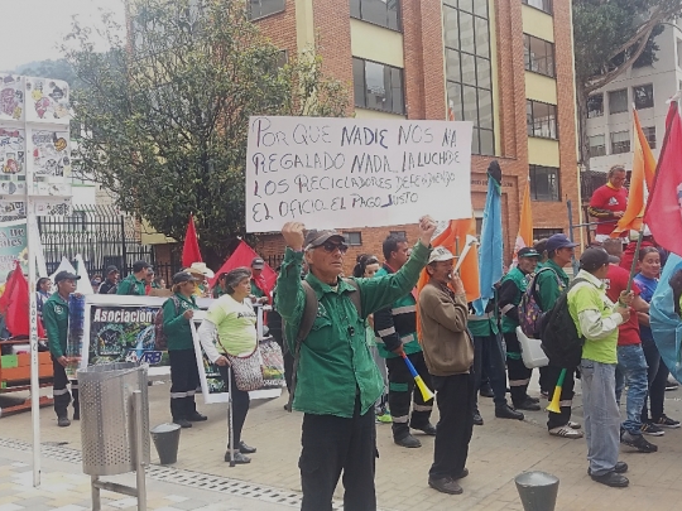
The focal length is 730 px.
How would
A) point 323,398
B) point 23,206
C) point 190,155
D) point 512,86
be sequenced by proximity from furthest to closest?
point 512,86
point 190,155
point 23,206
point 323,398

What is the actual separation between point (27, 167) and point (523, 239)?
6171 millimetres

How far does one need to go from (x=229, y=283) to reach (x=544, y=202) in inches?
940

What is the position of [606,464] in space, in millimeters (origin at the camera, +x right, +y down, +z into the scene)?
(2113, 1668, 5687)

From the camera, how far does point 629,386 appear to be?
6.68 meters

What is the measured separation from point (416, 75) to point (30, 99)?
58.1 ft

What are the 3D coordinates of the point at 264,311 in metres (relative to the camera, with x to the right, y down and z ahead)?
(-1.11, 0.81, 10.74)

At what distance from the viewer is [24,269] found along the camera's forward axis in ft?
41.6

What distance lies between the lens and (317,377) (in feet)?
13.1

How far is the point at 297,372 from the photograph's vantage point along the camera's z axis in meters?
4.12

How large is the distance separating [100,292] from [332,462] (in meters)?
13.0

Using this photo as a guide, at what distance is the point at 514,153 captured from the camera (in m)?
27.0

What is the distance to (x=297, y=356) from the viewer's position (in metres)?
4.09

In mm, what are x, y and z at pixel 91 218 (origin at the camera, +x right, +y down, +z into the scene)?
(-6405, -943, 19222)

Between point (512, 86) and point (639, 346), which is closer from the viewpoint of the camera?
point (639, 346)

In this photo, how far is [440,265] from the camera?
573 centimetres

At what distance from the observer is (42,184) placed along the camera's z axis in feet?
22.9

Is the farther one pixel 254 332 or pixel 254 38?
pixel 254 38

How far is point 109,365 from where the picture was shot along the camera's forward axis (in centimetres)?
563

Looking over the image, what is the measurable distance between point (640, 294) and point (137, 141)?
10.7 m

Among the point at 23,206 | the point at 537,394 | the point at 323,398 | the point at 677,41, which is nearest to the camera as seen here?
the point at 323,398

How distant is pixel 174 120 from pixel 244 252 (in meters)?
4.82
